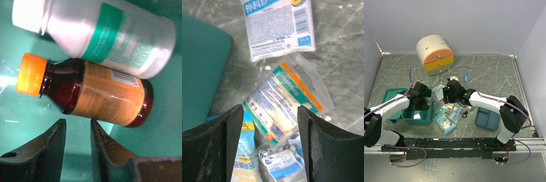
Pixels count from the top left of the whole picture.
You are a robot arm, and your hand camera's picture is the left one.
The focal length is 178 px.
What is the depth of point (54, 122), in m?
0.179
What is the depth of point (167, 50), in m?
0.113
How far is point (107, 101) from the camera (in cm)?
12.2
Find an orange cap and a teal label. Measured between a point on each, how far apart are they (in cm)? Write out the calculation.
Orange cap: pixel (31, 74), depth ≈ 11.0 cm
Teal label: pixel (96, 33), depth ≈ 10.2 cm
Offset in the image plane ≈ 4.6 cm
Depth offset = 11.0 - 10.2 = 0.8 cm
Total distance = √(offset in the image plane² + depth offset²) = √(4.6² + 0.8²) = 4.7 cm
